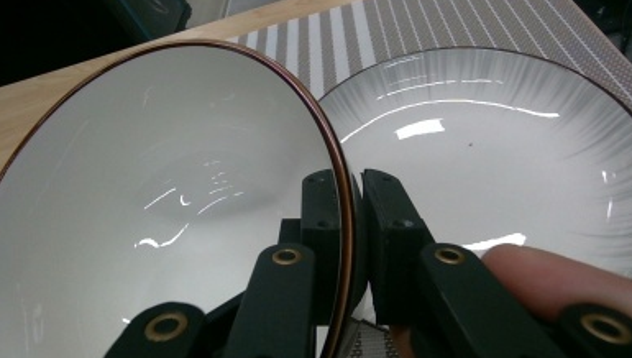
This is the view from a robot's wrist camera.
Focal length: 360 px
I'd like to know the distance between the white plate located at (504, 146) and point (41, 104). In cm, please. Answer: ~50.0 centimeters
Let me check the distance from point (164, 257) to the white bowl located at (161, 196). In cm, please. Answer: ~3.0 centimeters
Point (419, 252) to point (437, 86), how far? In cm, please. Answer: ~19.0 centimeters
Guess how far the white plate located at (504, 146) is from the lens. In cm, please. Answer: ~20.4 centimeters
